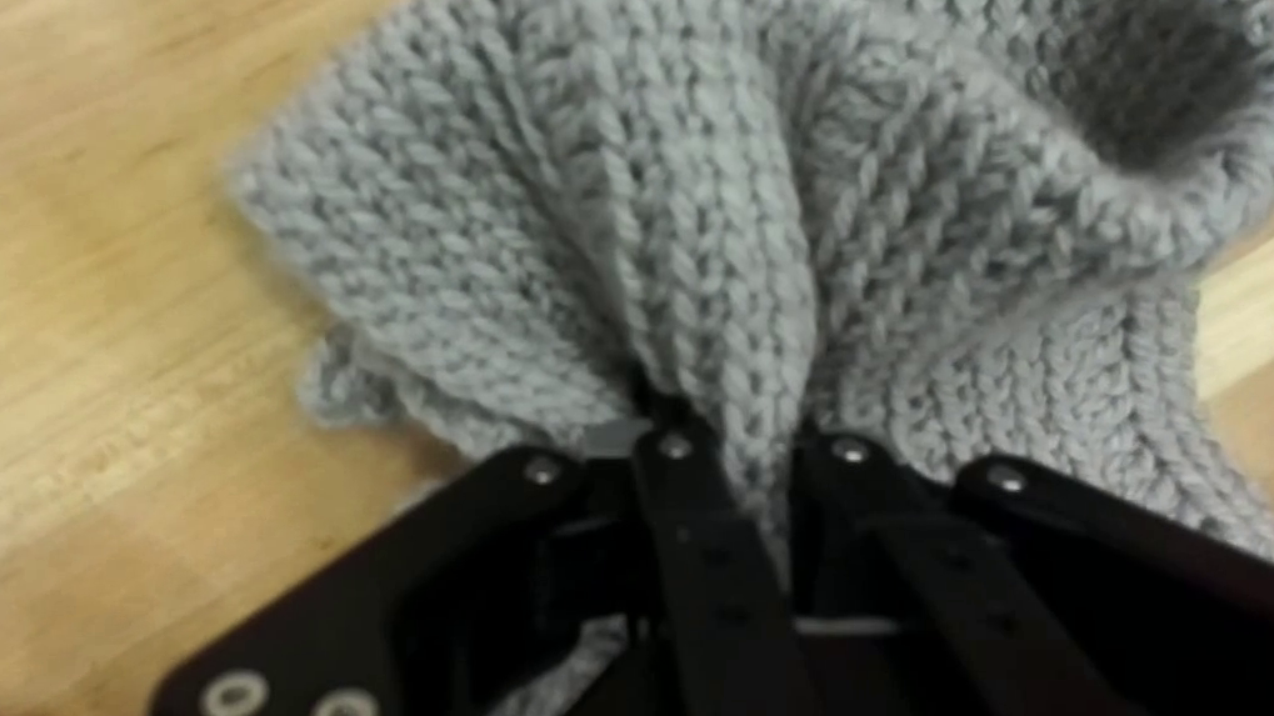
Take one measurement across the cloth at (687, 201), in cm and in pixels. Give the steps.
Actual size ≈ 14.7 cm
Edge pixels: (237, 161), (1220, 250)
Apparent size = √((1220 - 237)² + (250 - 161)²) = 987 px
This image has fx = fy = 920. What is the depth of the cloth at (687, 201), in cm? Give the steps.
Depth = focal length · actual size / apparent size = 920 · 14.7 / 987 = 13.7 cm
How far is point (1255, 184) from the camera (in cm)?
13.7
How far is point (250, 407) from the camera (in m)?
0.158
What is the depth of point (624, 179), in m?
0.129
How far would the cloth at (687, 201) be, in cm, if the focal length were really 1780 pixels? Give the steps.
Depth = focal length · actual size / apparent size = 1780 · 14.7 / 987 = 26.5 cm
